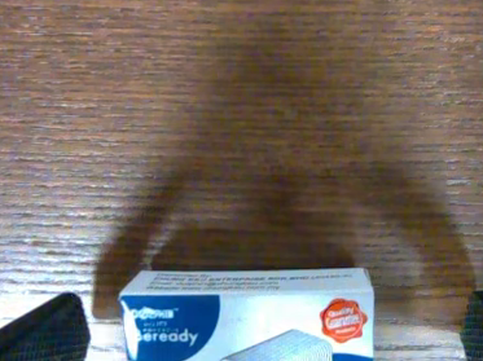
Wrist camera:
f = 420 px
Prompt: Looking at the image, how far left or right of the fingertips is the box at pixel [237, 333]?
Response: Left: 8 millimeters.

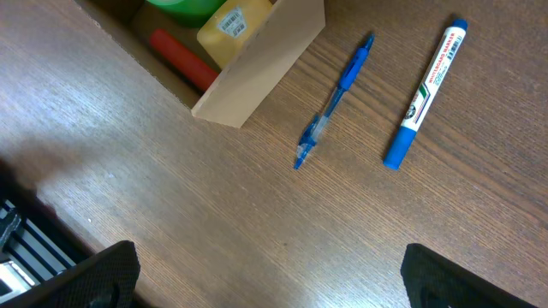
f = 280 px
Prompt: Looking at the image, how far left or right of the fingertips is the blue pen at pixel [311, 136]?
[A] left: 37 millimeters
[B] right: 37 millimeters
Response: B

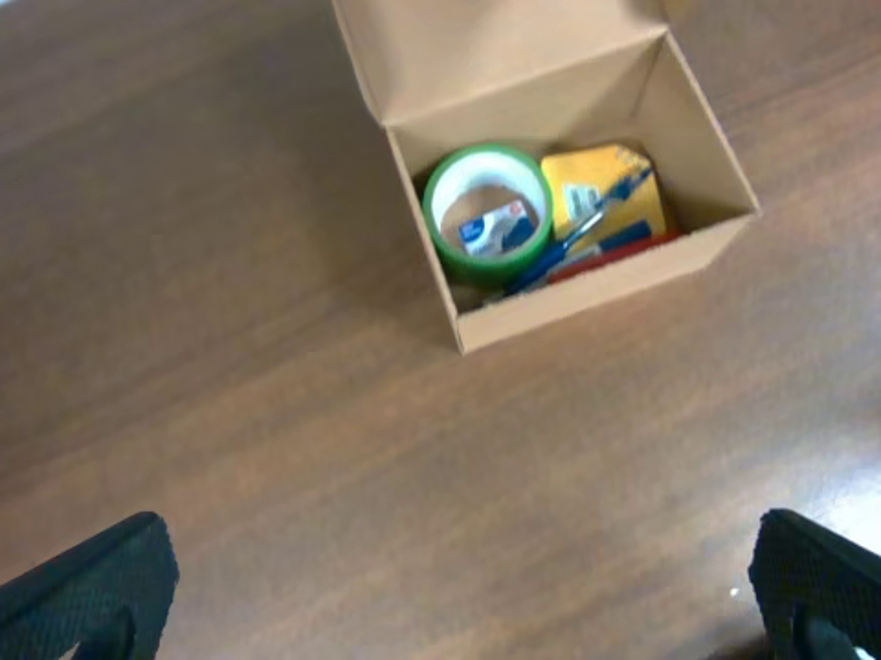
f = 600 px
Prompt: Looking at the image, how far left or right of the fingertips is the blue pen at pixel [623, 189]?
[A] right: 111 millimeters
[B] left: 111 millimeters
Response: A

